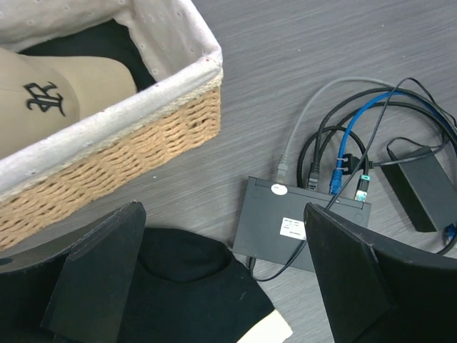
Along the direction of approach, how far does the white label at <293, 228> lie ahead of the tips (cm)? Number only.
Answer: 8.9
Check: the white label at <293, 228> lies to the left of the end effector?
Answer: No.
